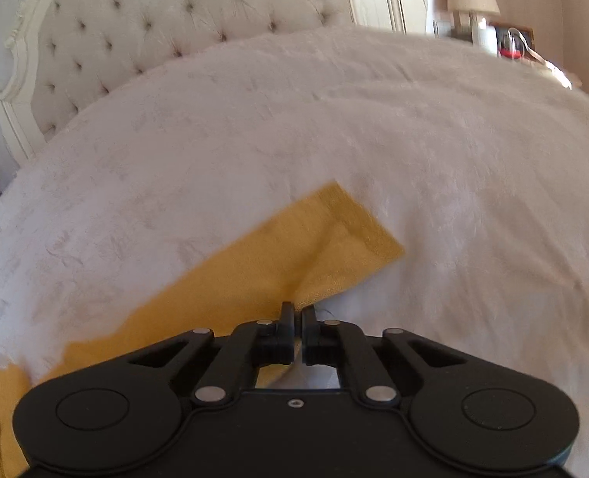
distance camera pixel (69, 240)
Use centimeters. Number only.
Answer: 28.2
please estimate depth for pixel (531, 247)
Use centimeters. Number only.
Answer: 12.4
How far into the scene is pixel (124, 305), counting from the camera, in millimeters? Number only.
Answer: 181
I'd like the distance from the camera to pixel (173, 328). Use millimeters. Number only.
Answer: 140
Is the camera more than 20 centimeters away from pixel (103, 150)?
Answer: yes
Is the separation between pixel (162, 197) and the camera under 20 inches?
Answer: yes
